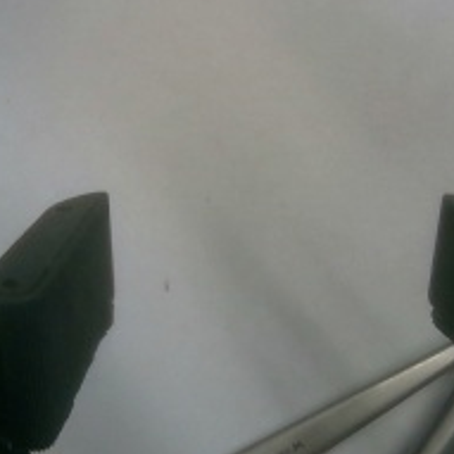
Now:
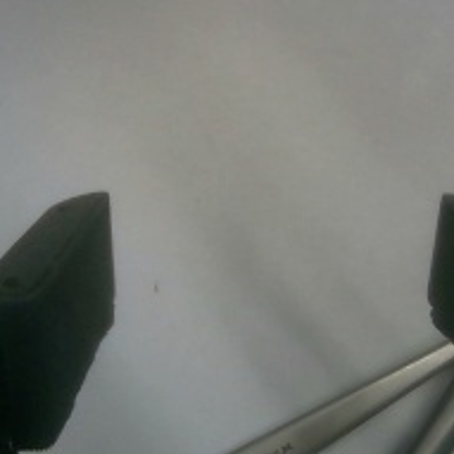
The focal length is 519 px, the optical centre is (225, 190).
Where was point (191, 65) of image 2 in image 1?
[200, 64]
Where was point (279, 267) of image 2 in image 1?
[288, 266]
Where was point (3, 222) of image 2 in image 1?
[11, 220]
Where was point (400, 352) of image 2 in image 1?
[408, 352]
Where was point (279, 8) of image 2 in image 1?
[288, 8]
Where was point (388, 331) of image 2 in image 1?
[396, 331]
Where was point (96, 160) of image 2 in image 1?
[105, 158]
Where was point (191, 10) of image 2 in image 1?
[200, 9]
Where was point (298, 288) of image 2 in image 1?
[307, 288]
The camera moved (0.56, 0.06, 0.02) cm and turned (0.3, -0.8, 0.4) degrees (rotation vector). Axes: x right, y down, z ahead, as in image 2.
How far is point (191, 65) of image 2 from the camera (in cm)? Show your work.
Same point in image 1: (200, 64)
Lens distortion: small
Without the rotation = (200, 64) rotated by (-0.3, 0.8, -0.4) degrees = (206, 67)
Parallax in x = 206 - 191 = 15 px
Pixels from centre = 206 - 225 = -19 px
Depth = (focal length * move right - pixels from centre * move ahead) / parallax = (519 * 0.56 - (-19) * 0.02) / 15 = (290.64 - (-0.38)) / 15 = 291.02 / 15 = 19.4 cm
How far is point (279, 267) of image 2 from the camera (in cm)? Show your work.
Same point in image 1: (288, 266)
Lens distortion: small
Without the rotation = (288, 266) rotated by (-0.3, 0.8, -0.4) degrees = (296, 268)
Parallax in x = 296 - 279 = 17 px
Pixels from centre = 296 - 225 = 71 px
Depth = (focal length * move right - pixels from centre * move ahead) / parallax = (519 * 0.56 - 71 * 0.02) / 17 = (290.64 - 1.42) / 17 = 289.22 / 17 = 17.0 cm
